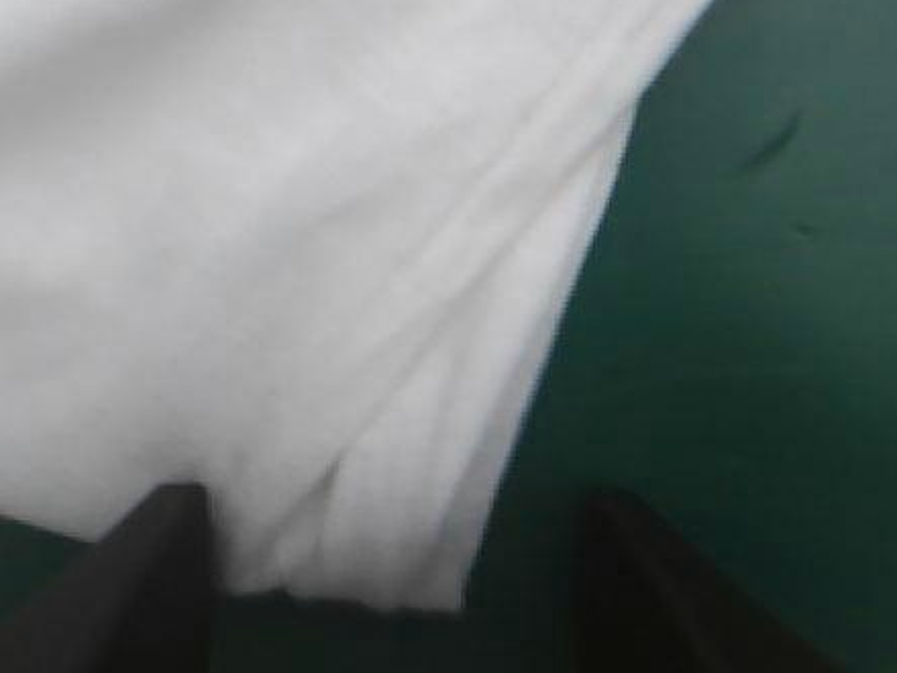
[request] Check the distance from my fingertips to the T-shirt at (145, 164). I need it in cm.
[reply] 5.6 centimetres
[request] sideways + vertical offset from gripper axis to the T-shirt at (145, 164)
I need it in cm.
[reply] 2.8 centimetres to the left; 4.8 centimetres up
